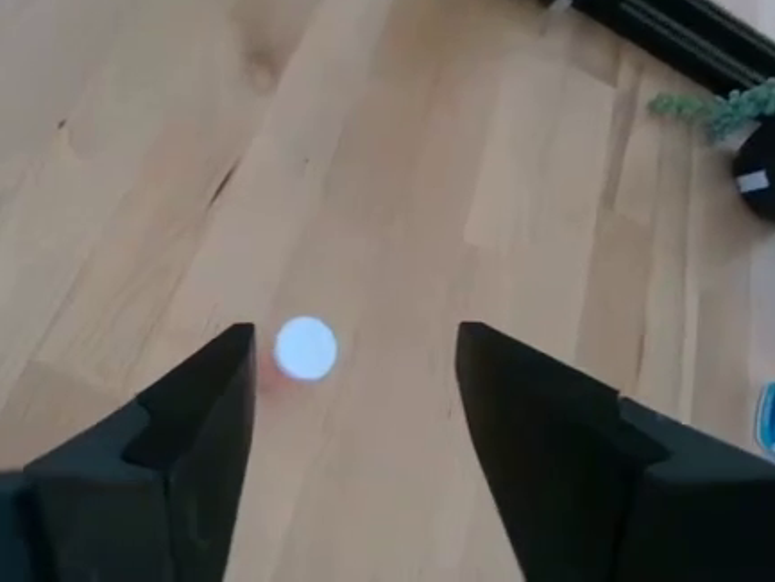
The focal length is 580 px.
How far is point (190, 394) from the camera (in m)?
0.076
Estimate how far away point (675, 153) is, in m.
0.453
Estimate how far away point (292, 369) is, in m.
0.236
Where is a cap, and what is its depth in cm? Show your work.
Location: (306, 348)
Opposite edges: (271, 349), (337, 349)
Apparent size = 337 - 271 = 66 px
Physical size ≈ 2.8 cm
Distance = focal length · physical size / apparent size = 580 · 2.8 / 66 = 24.6 cm
